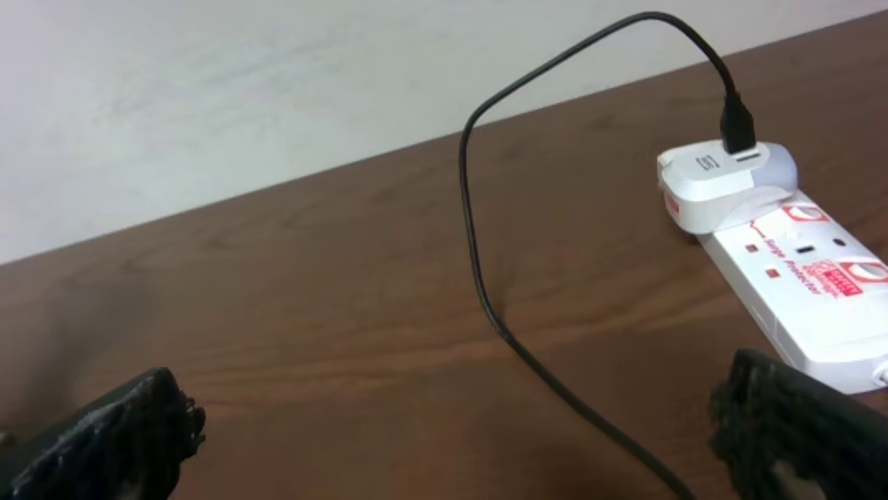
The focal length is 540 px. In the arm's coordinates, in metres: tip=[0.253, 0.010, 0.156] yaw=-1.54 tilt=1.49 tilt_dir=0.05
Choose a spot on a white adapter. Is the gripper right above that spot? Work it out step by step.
White adapter: pixel (717, 173)
Spot straight below the gripper: below the image
Error right in the image ~ 0.134 m
Error up in the image ~ 0.212 m
Image right, in the arm's axes = (cos(yaw), sin(yaw)) = (cos(-1.54), sin(-1.54)) = (0.031, -1.000)
Image up, in the arm's axes = (-sin(yaw), cos(yaw)) = (1.000, 0.031)
Move = error right * image right + error up * image up = 0.134 * (0.031, -1.000) + 0.212 * (1.000, 0.031) = (0.216, -0.127) m
Goal = tip + move = (0.253, 0.010) + (0.216, -0.127) = (0.469, -0.117) m
Length of the move = sqrt(0.216**2 + (-0.127)**2) = 0.251 m
Lined up (within 0.02 m)? 0.251 >= 0.02, so no
